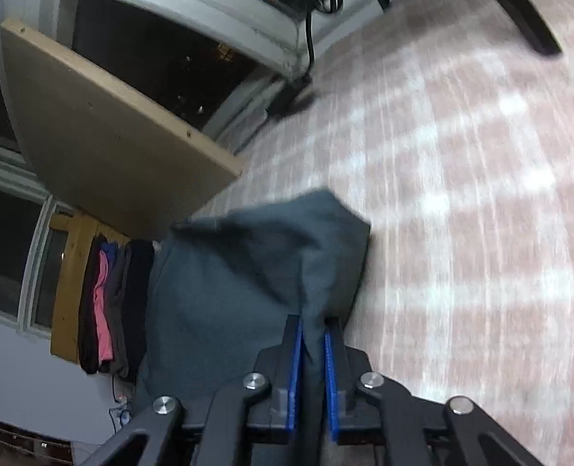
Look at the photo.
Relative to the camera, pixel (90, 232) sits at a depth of seven hundred fifteen millimetres.
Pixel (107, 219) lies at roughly six hundred fifty-nine millimetres from the camera.
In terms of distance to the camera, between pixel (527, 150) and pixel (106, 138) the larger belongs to pixel (106, 138).
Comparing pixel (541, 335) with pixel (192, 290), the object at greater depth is pixel (192, 290).
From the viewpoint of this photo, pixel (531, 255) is seventy-eight millimetres away.
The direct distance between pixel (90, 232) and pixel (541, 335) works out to nine hundred twenty-eight millimetres.
